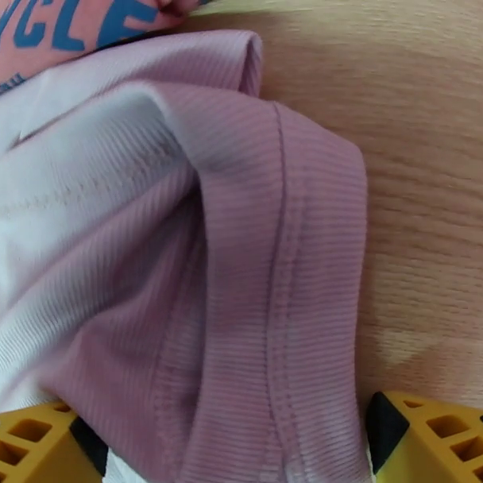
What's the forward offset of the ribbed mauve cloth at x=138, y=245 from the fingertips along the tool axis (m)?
roughly 0.017 m
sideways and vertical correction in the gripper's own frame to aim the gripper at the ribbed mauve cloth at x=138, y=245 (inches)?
1.0 in left, 1.9 in up
